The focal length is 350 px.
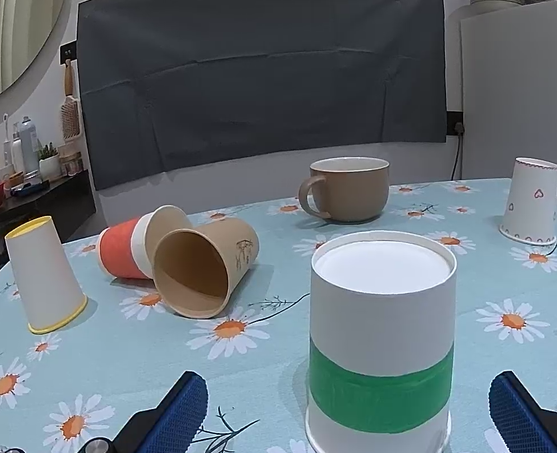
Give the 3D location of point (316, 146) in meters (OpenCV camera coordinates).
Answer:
(0.108, -0.245, 1.053)

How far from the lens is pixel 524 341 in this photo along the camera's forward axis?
0.592 feet

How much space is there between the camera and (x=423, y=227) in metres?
0.389

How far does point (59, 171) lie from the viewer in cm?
90.5

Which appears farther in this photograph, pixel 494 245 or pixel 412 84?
pixel 412 84

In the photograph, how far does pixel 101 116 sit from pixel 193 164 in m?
0.336

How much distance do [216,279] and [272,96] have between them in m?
0.801

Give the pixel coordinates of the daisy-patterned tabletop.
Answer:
(62,361)

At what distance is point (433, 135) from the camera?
1093 millimetres

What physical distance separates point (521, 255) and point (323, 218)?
24.4 centimetres

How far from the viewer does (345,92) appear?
101.0cm

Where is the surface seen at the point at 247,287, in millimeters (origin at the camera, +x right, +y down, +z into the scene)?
(-28, 51, 300)

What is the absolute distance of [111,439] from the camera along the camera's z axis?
154 mm

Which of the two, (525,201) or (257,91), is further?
(257,91)

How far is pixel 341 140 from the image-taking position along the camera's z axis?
1.058 meters

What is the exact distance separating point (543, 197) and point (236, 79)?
2.823 ft

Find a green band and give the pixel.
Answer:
(381, 404)

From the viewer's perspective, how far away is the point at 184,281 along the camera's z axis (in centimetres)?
29.0

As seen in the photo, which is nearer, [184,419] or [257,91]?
[184,419]
